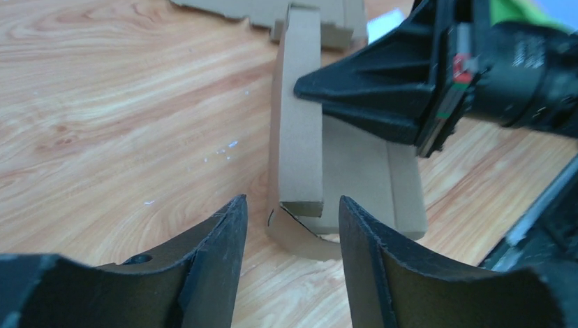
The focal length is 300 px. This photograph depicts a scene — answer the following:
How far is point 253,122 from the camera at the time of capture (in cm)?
26.9

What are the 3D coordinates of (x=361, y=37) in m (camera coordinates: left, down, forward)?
(-0.079, -0.137, 0.326)

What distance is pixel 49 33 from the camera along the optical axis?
0.817ft

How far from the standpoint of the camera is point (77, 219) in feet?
0.676

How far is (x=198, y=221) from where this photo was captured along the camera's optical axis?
226 mm

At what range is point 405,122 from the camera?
0.180 m

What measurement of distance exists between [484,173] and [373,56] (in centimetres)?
22.3

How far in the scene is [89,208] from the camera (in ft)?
0.690

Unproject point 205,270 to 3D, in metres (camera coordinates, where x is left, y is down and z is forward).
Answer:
(0.022, 0.028, 0.081)

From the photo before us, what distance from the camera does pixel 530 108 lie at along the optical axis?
0.167 meters

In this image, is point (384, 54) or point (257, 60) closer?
point (384, 54)

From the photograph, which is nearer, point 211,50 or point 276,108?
point 276,108

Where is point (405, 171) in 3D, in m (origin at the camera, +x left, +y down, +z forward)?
(-0.083, 0.006, 0.214)

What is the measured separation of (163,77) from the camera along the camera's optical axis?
0.262m

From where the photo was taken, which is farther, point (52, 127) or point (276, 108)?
point (52, 127)

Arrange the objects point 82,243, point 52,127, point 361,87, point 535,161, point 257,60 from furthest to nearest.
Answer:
point 535,161
point 257,60
point 52,127
point 82,243
point 361,87

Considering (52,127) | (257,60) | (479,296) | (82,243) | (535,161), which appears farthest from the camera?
(535,161)

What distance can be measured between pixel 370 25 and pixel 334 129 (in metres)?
0.209

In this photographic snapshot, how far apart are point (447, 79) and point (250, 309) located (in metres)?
0.192

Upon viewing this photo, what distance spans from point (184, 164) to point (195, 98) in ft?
0.202

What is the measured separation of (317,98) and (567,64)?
0.137 meters

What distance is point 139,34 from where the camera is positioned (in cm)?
27.1

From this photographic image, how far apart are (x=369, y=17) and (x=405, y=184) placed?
0.813 feet
